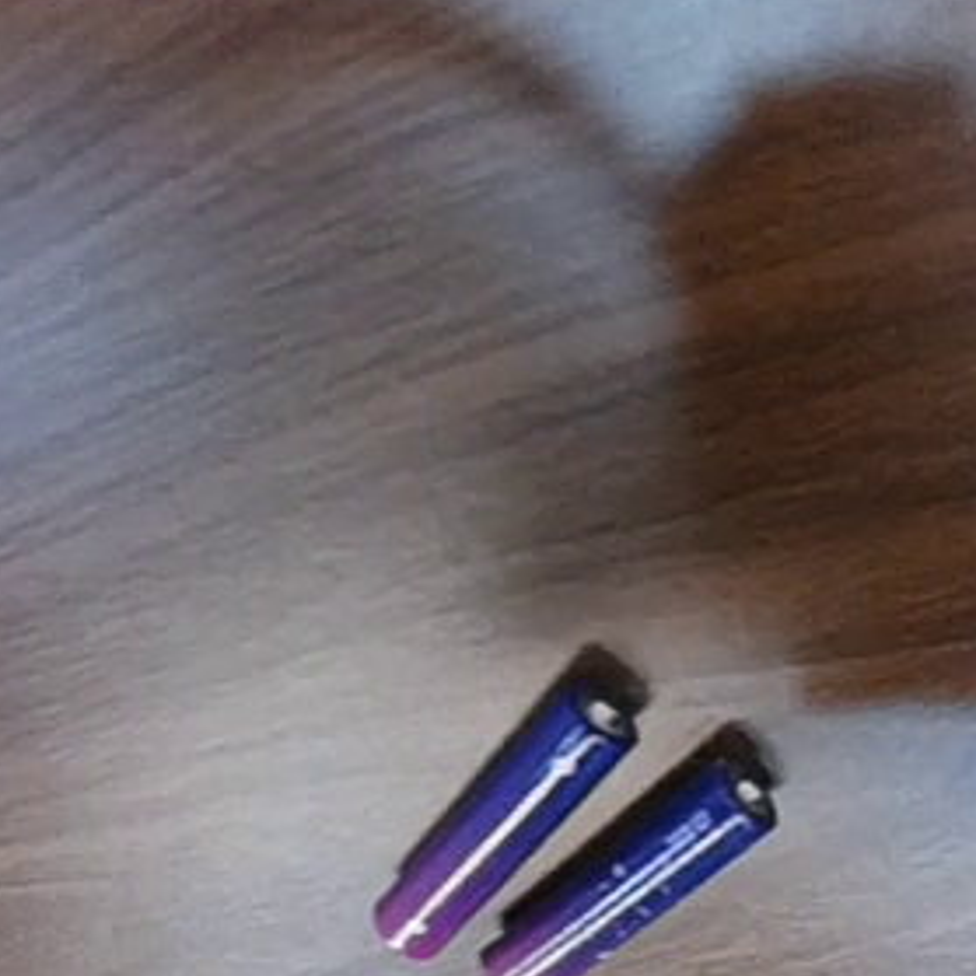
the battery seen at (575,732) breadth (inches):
0.4
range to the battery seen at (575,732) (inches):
5.1
